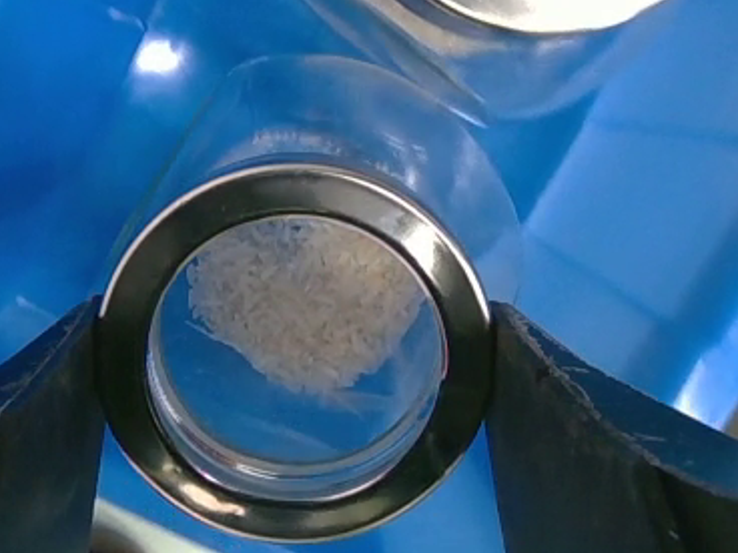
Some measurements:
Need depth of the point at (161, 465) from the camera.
5.2 in from the camera.
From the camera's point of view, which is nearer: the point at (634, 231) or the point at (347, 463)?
That would be the point at (347, 463).
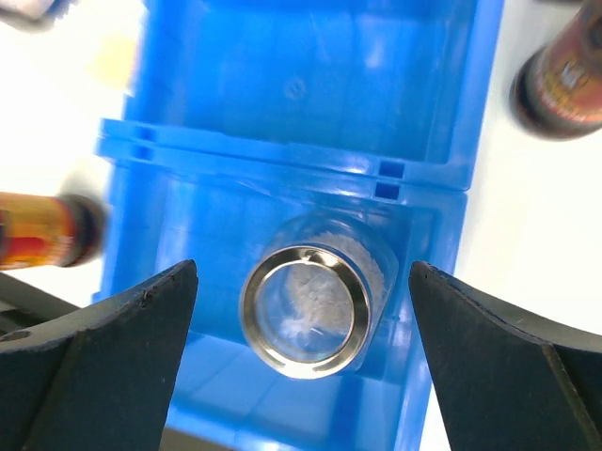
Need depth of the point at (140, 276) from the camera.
12.0 in from the camera.
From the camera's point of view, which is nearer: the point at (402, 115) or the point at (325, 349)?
That would be the point at (325, 349).
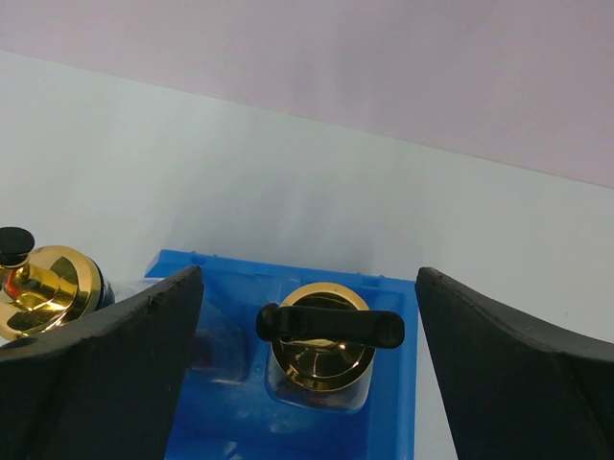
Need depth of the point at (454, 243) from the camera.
16.2 in from the camera.
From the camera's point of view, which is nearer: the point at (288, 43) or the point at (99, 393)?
That would be the point at (99, 393).
